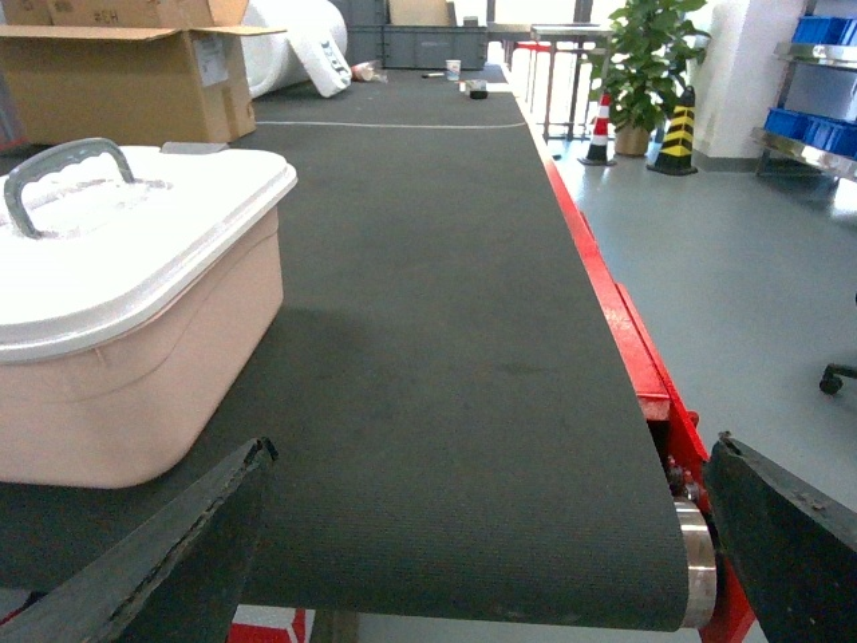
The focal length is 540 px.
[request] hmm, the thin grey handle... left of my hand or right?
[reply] Left
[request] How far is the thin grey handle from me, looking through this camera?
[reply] 36.2 centimeters
